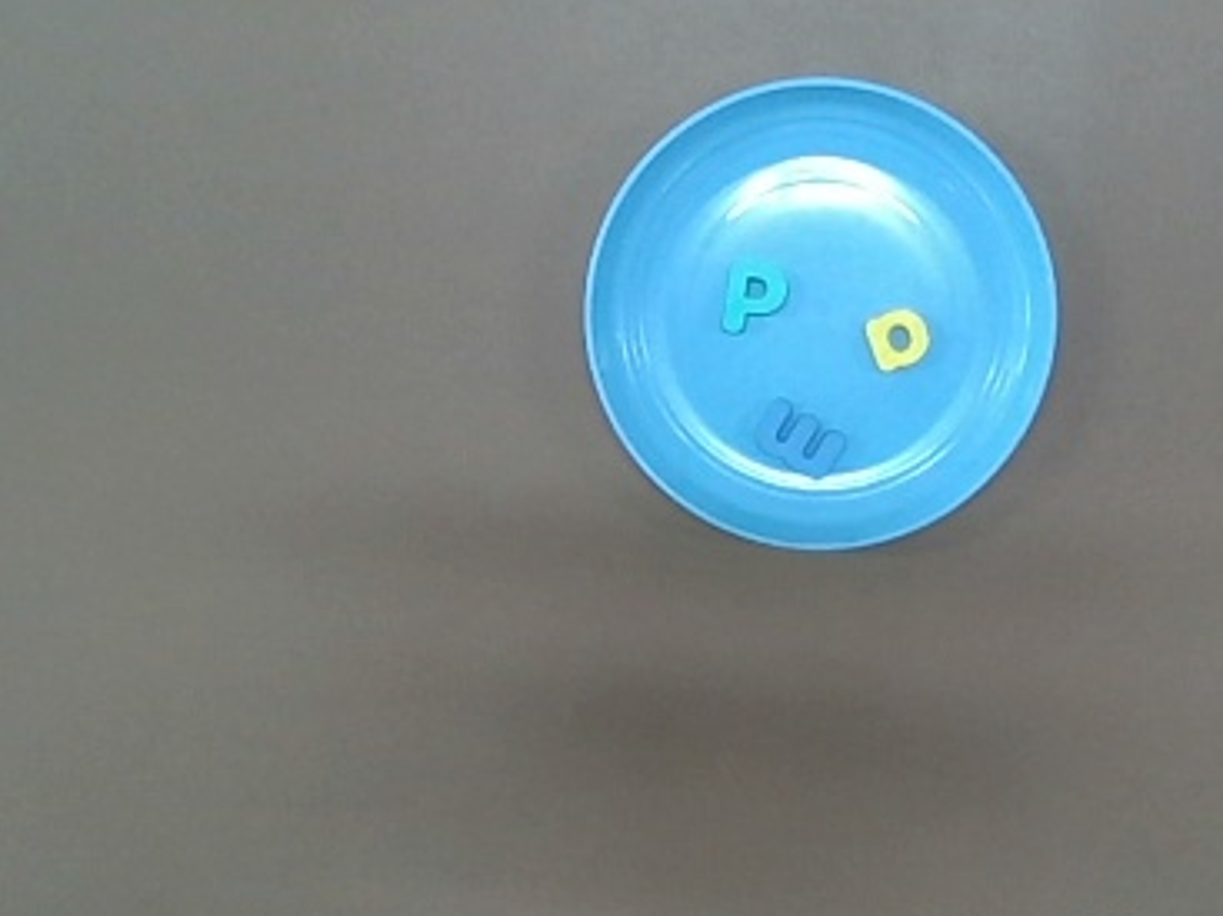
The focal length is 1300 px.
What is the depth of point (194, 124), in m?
0.554
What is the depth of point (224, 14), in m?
0.546
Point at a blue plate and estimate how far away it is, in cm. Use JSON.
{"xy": [821, 274], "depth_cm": 55.5}
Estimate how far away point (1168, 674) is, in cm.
59.0
